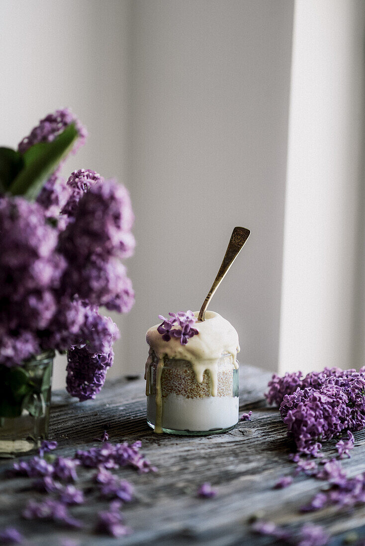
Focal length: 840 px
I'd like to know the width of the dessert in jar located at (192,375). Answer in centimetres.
7.1 cm
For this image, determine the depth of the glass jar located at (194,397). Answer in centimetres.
64.1 cm
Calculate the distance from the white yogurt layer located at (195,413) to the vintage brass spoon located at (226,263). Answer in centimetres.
12.0 cm
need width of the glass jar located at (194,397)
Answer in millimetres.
71 mm
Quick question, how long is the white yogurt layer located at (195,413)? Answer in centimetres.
7.0 cm
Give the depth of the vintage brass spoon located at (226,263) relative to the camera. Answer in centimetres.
67.0 cm
